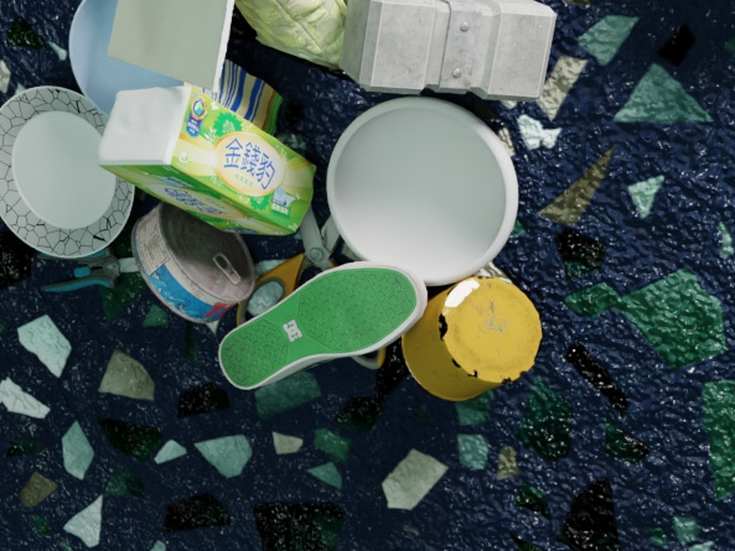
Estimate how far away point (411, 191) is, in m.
1.025
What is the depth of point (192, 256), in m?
1.122
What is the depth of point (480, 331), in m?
0.986
